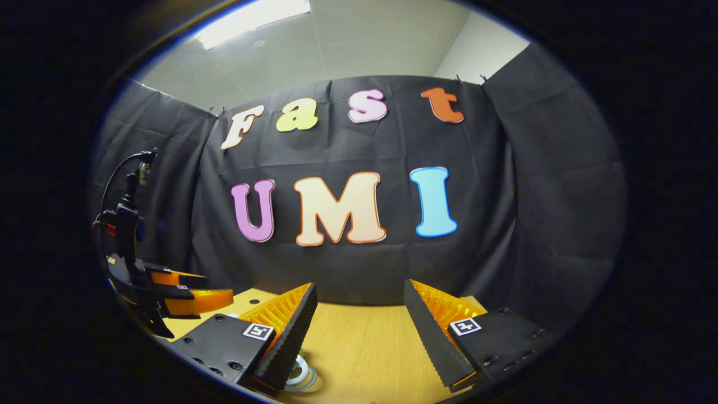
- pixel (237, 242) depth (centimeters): 75
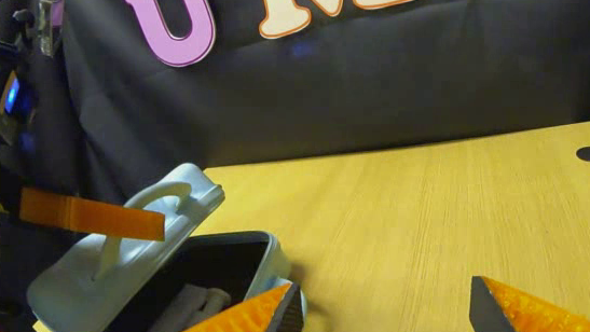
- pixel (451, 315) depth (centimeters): 34
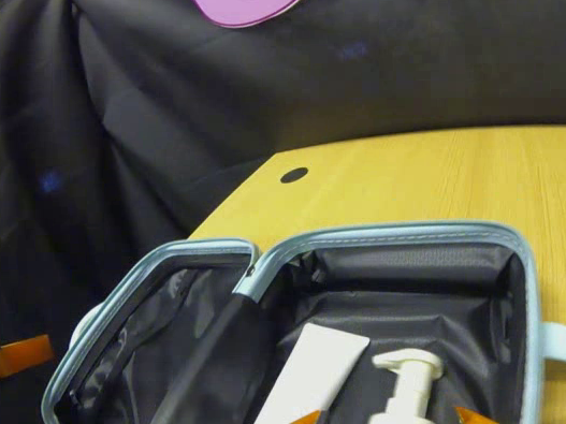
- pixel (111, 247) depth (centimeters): 81
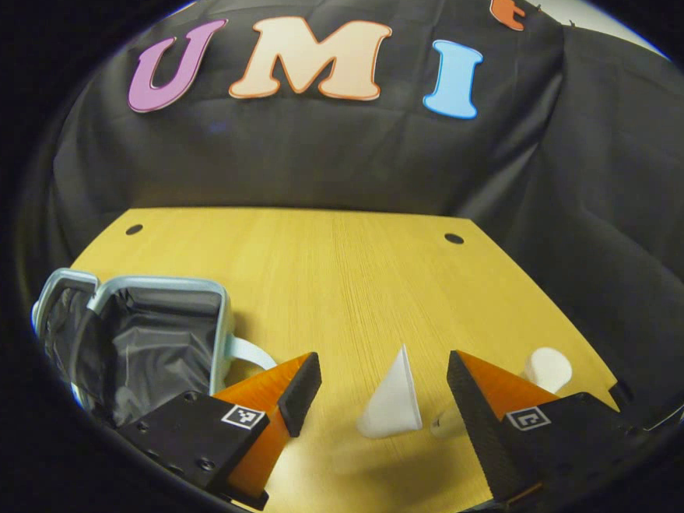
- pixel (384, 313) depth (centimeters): 36
